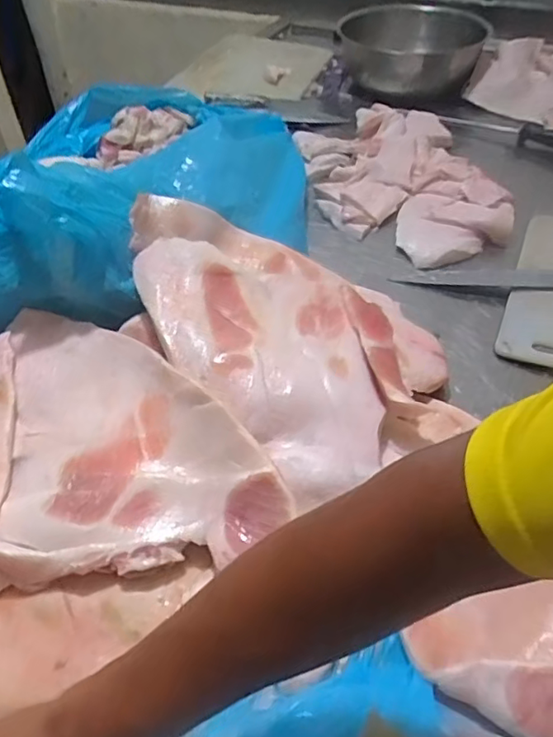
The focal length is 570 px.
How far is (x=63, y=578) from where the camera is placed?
49.2cm

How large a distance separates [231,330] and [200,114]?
2.402 feet

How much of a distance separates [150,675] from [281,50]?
4.926 ft

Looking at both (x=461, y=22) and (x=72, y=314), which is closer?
(x=72, y=314)

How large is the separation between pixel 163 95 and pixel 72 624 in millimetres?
1010

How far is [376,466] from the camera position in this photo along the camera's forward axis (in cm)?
53.5

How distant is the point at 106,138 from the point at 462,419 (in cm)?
85.2

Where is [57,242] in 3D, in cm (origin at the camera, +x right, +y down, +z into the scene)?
(-22.7, -13.1, 59.3)

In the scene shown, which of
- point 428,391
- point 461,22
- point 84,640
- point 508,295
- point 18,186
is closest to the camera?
point 84,640

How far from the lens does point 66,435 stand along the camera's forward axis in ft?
1.860

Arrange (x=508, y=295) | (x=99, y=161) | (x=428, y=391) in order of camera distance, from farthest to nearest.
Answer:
(x=99, y=161)
(x=508, y=295)
(x=428, y=391)

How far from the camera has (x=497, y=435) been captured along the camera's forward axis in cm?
25.6

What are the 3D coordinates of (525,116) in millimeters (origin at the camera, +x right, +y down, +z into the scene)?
(531, -537, 1192)

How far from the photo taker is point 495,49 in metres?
1.287

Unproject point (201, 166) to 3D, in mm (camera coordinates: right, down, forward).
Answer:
(-99, -268, 753)

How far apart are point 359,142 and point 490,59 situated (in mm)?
461

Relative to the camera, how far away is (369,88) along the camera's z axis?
124.8 centimetres

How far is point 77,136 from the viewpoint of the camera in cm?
105.4

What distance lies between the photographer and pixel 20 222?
576 mm

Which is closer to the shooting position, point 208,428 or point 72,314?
point 208,428

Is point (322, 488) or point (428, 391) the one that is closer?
point (322, 488)

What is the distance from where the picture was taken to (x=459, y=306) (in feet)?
2.517

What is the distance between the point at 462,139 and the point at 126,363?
0.866m
